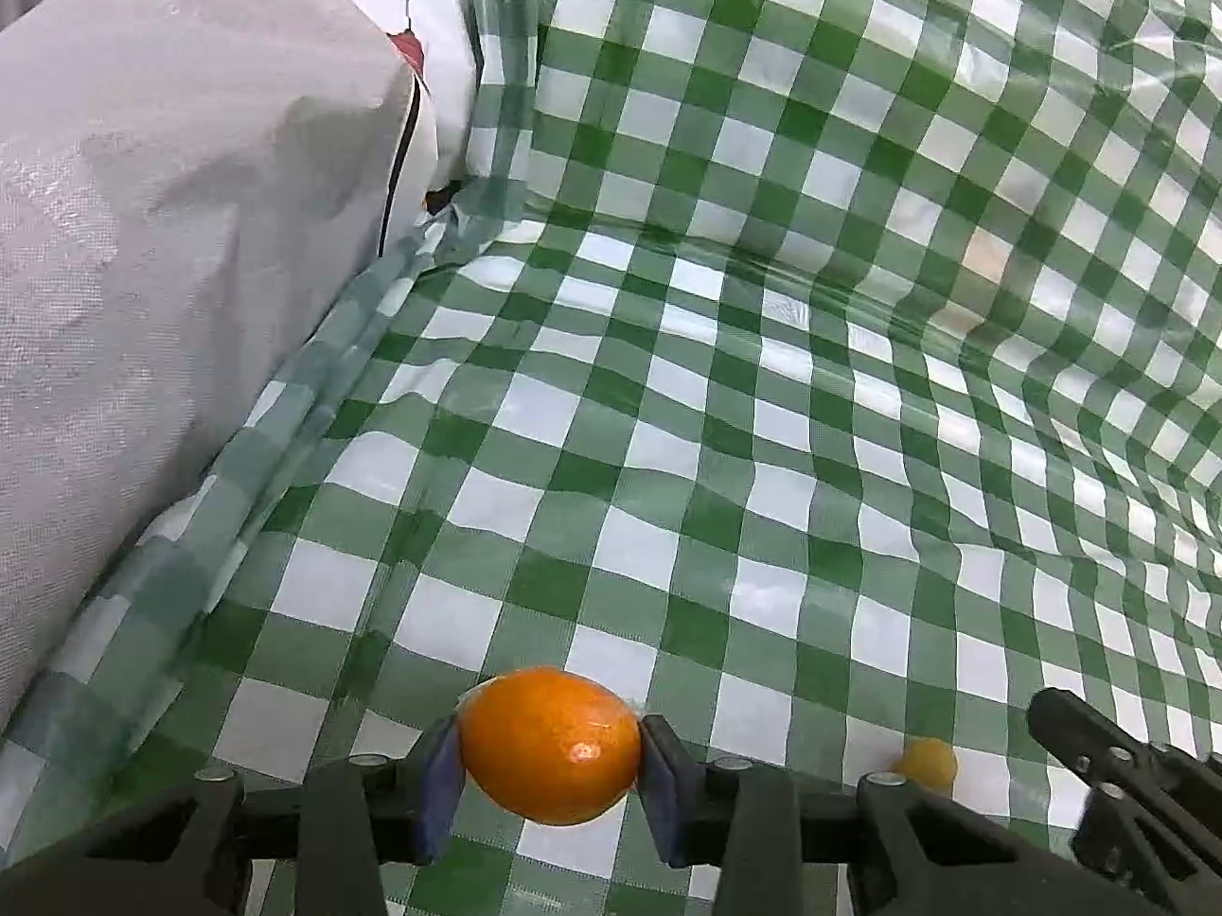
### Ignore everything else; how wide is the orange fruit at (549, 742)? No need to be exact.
~0.04 m

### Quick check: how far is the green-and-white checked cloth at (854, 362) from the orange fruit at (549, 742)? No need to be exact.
~0.38 m

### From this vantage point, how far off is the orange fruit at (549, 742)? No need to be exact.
~0.13 m

